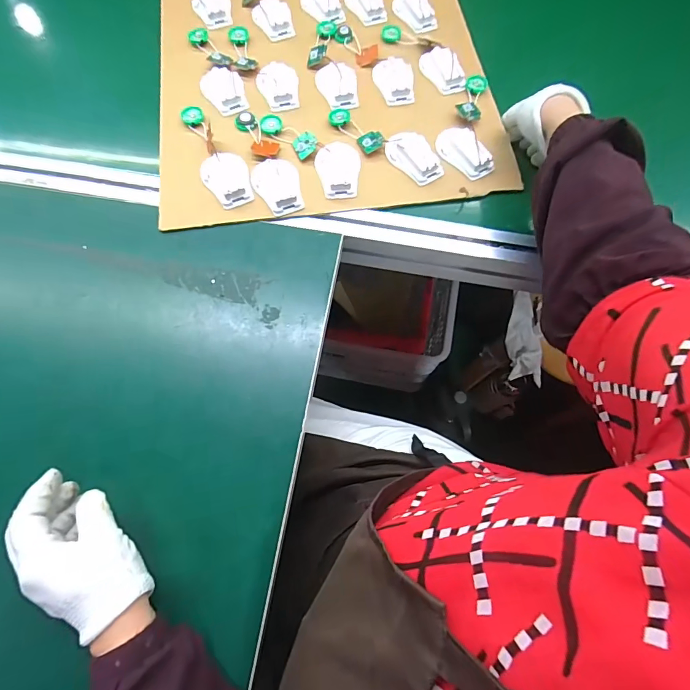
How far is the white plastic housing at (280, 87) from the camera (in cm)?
51.6
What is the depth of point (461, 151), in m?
0.487
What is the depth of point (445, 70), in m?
0.531
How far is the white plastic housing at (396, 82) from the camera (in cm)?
53.5
